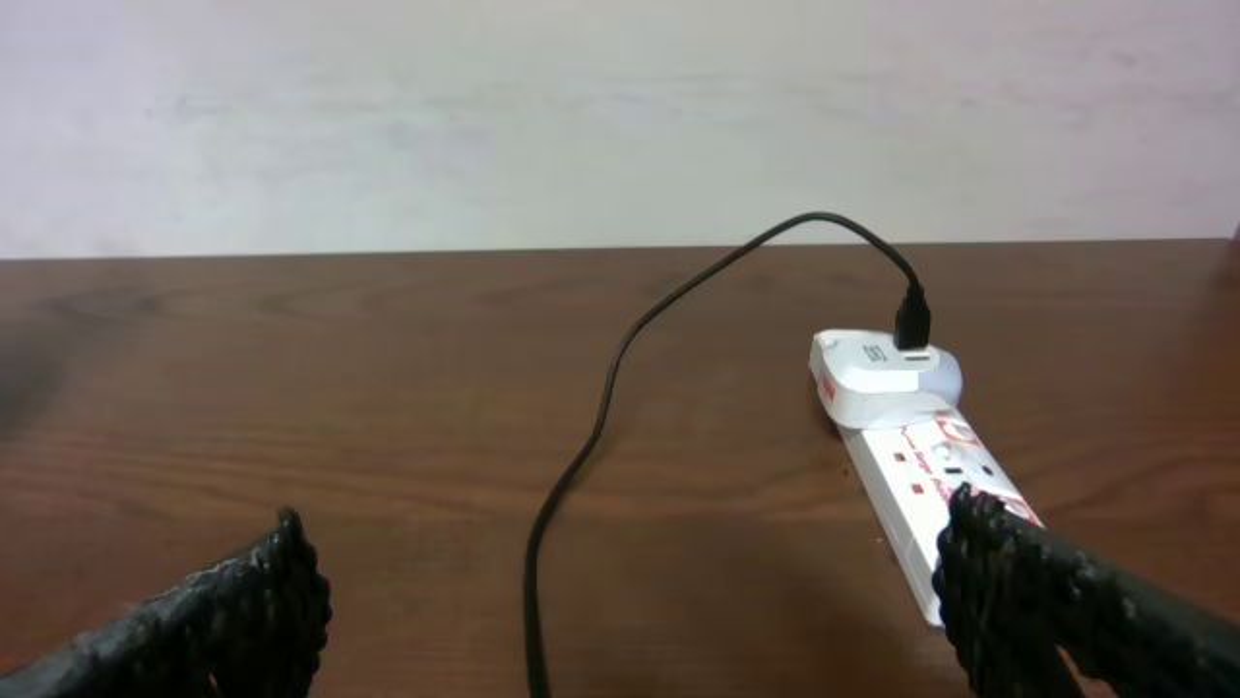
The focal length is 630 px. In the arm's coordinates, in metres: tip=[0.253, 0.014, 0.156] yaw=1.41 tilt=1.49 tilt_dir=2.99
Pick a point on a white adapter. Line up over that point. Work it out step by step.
White adapter: at (888, 388)
Where the gripper would land: below the image
Offset right in the image ≈ 0.137 m
Offset up in the image ≈ 0.208 m
Image right, in the arm's axes = (cos(yaw), sin(yaw)) = (cos(1.41), sin(1.41)) = (0.160, 0.987)
Image up, in the arm's axes = (-sin(yaw), cos(yaw)) = (-0.987, 0.160)
Move = offset right × image right + offset up × image up = 0.137 × (0.160, 0.987) + 0.208 × (-0.987, 0.160) = (-0.183, 0.168) m
New position = tip + move = (0.253, 0.014) + (-0.183, 0.168) = (0.070, 0.182) m
Length of the move = √((-0.183)² + 0.168²) = 0.248 m
Lined up to begin with (within 0.02 m)? 0.248 ≥ 0.02, so no
